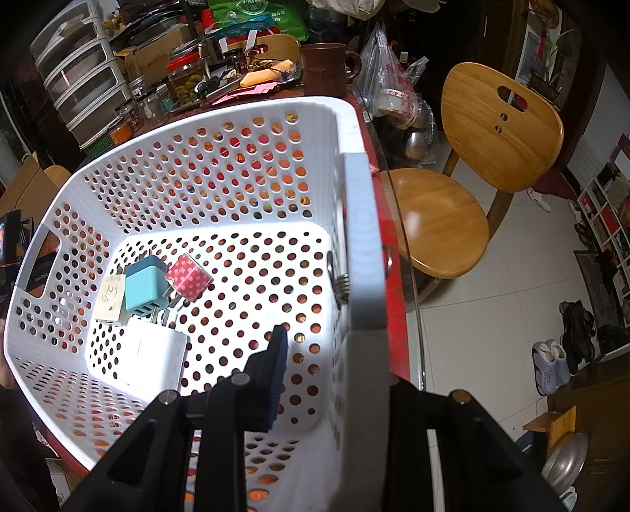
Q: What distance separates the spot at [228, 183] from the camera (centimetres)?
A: approx. 19.2 cm
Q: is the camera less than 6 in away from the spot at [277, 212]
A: no
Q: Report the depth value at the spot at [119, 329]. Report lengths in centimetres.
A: approx. 18.7 cm
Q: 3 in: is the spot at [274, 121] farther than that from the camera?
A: yes
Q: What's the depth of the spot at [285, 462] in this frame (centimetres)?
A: approx. 9.3 cm
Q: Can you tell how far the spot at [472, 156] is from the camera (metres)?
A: approx. 0.585 m
